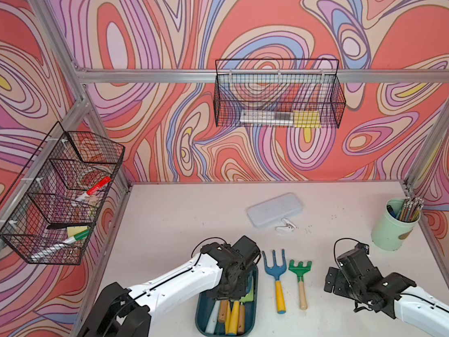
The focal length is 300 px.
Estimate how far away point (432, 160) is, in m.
1.129
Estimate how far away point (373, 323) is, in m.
0.869
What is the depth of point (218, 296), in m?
0.754
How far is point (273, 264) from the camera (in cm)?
99.5
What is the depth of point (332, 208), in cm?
114.9
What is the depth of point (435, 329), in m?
0.514
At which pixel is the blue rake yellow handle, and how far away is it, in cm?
(278, 271), 97.2 cm
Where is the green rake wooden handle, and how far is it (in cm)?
(300, 270), 97.4 cm
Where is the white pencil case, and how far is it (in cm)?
(271, 211), 112.1 cm
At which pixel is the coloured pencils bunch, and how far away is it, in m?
(412, 206), 0.914 m
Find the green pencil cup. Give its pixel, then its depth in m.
(394, 224), 0.927 m
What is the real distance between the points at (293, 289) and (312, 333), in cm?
14.2
